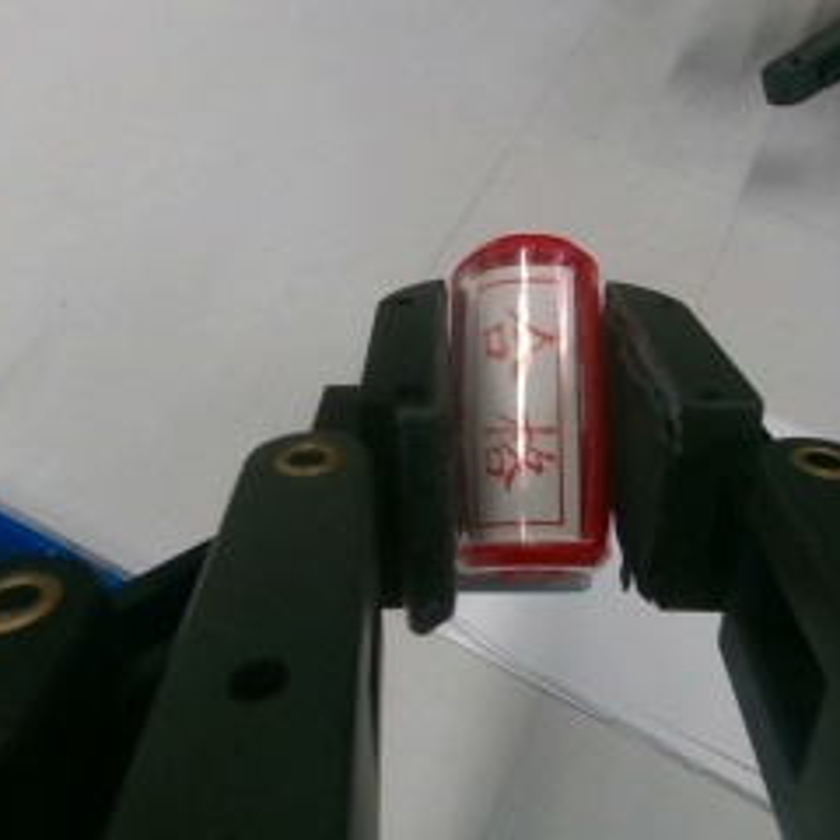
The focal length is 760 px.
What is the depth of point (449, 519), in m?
0.087
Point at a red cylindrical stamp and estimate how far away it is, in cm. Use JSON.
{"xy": [526, 285], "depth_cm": 10.6}
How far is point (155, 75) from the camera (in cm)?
30.1
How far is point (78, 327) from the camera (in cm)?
24.3
